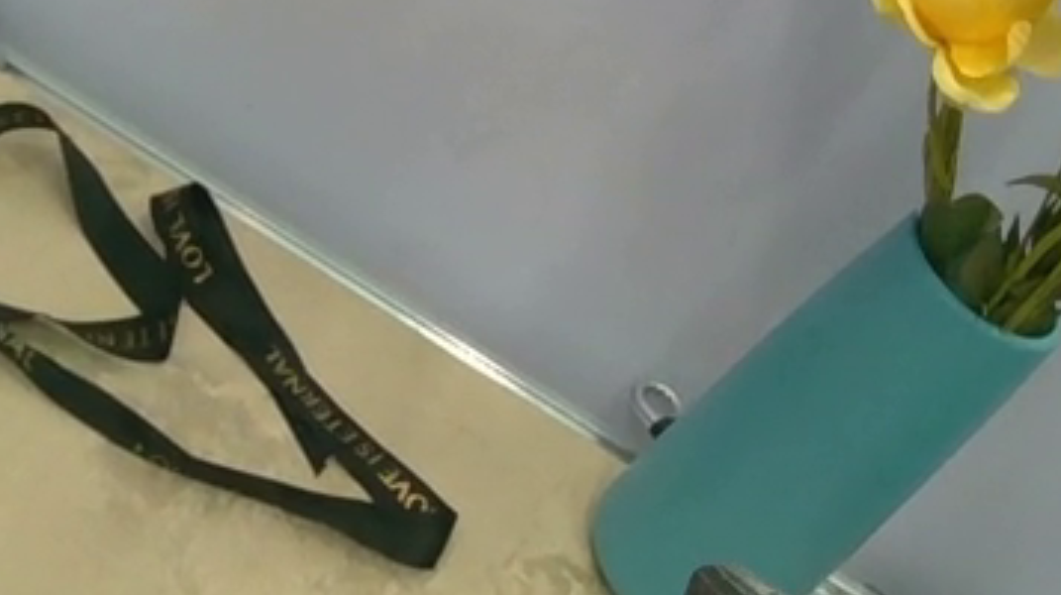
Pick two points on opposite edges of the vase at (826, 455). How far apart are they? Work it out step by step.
True span ≈ 8.5 cm
Endpoints: (738, 364), (887, 517)
Span in pixels = √((887 - 738)² + (517 - 364)²) = 214 px
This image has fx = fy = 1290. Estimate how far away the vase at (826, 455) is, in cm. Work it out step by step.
Depth = focal length · true span / span in pixels = 1290 · 8.5 / 214 = 51.2 cm
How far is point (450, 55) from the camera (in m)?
0.634
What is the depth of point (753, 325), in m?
0.658
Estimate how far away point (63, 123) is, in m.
0.663
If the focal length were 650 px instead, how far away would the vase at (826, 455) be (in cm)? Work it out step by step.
Depth = focal length · true span / span in pixels = 650 · 8.5 / 214 = 25.8 cm
